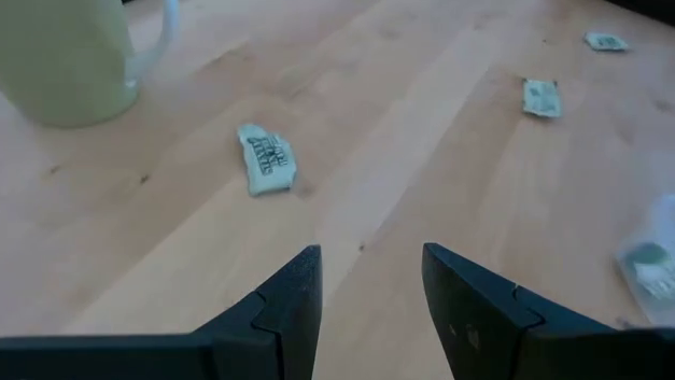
Operator: Find the distance between the spot at pixel (307, 126) and the spot at pixel (301, 56). (in centimeters)
Robot: 8.5
Operator: Find the distance between the spot at pixel (574, 289) and the spot at pixel (134, 186). (in centimeters)
Robot: 27.3
Operator: Find the distance between the spot at pixel (480, 165) and the spot at pixel (141, 116). (in centimeters)
Robot: 24.4
